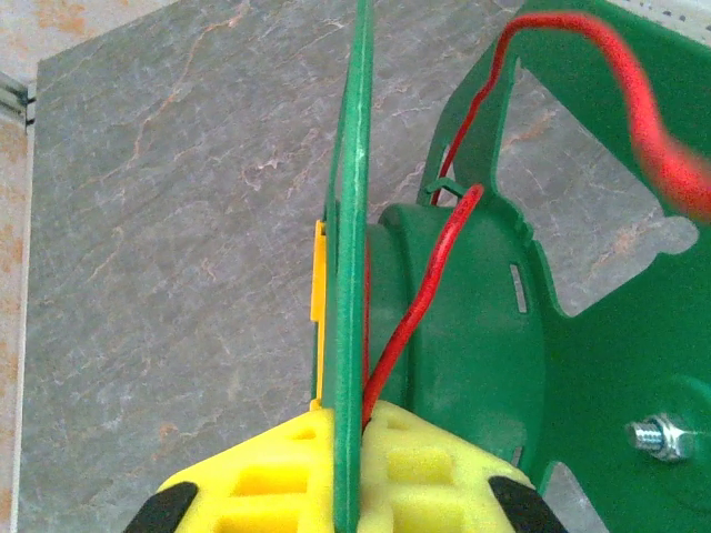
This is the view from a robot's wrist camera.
The spot at 673,124 — depth? Measure in centimetres. A rough figure will do. Number only.
Answer: 9
Is the spot at 158,383 in excess of 80 cm from the lens? True or false?
Answer: false
ok so the spot at 424,88 and the spot at 510,451, which one is further away from the camera in this shot
Answer: spot at 424,88
